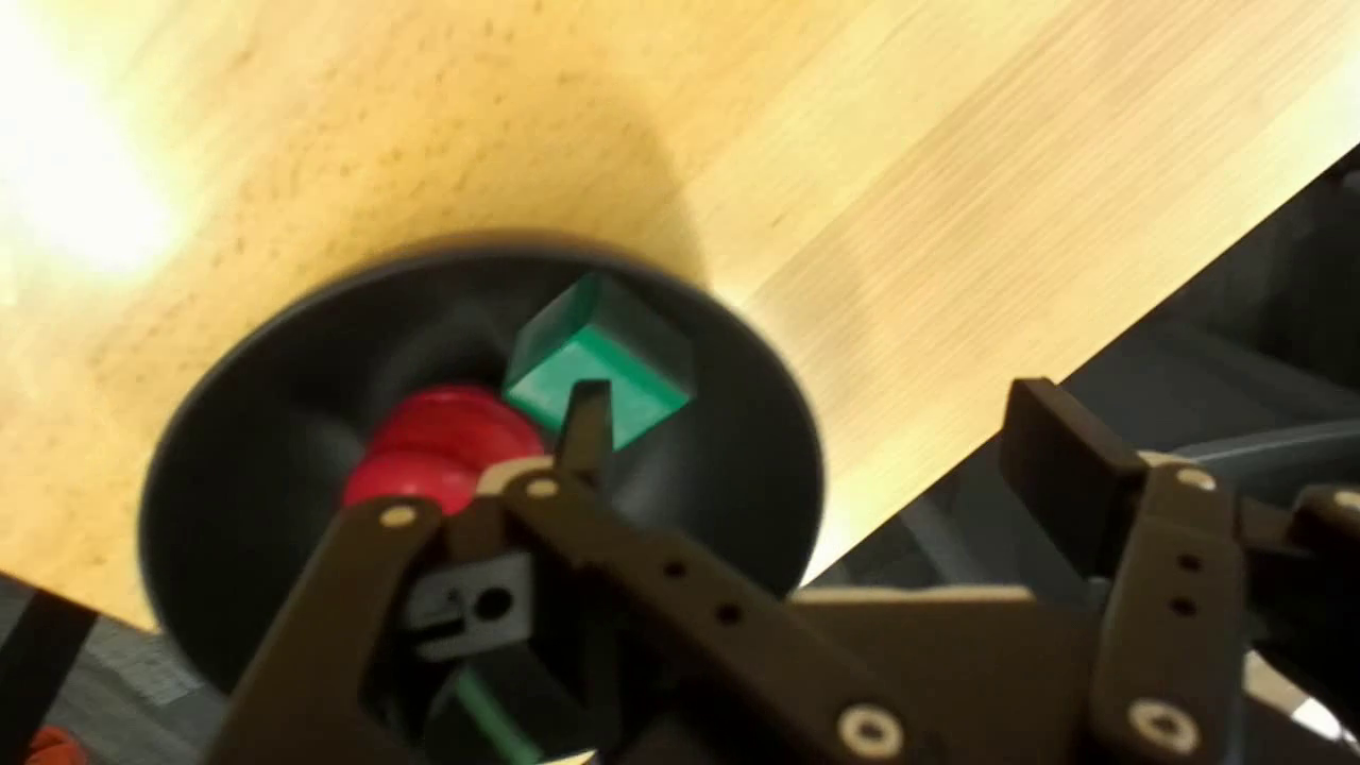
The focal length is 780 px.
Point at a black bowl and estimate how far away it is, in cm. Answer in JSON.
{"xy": [749, 436], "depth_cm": 23.0}
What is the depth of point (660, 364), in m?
0.21
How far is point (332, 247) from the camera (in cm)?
21.3
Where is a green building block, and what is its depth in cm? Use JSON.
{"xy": [574, 362], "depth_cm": 19.9}
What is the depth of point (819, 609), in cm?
9.4
